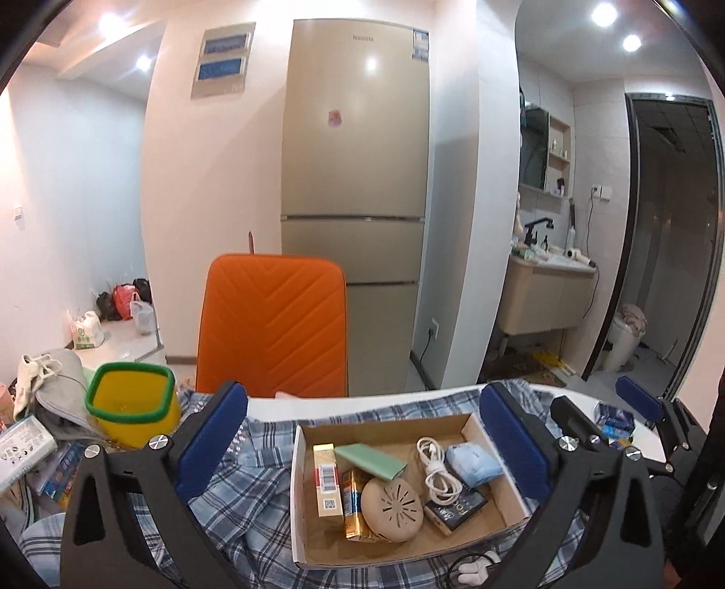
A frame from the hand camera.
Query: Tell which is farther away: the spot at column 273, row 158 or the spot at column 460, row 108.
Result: The spot at column 273, row 158
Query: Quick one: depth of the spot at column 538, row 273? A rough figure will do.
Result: 47 inches
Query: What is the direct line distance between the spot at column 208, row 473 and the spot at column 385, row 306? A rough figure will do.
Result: 40 inches
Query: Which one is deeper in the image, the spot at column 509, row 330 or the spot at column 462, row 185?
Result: The spot at column 509, row 330
